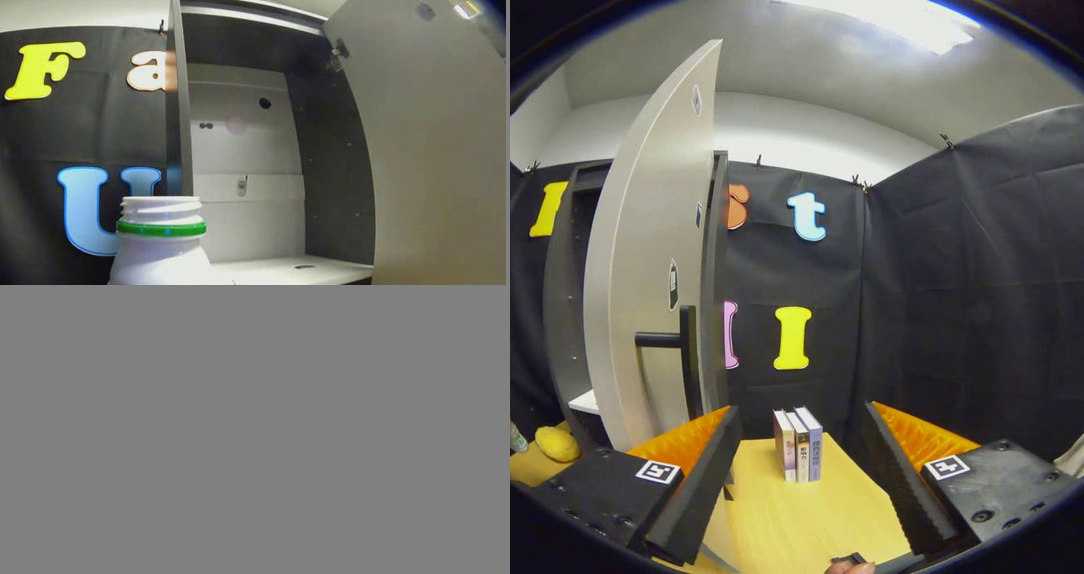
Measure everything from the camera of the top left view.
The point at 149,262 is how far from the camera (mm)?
Approx. 89 millimetres
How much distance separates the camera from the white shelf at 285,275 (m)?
Approx. 0.437 metres
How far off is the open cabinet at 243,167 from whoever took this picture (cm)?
Approx. 70.8 centimetres
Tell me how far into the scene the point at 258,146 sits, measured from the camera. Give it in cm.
Approx. 75.0 centimetres
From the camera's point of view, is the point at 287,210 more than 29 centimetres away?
Yes
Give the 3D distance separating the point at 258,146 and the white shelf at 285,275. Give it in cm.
Approx. 41.1 centimetres
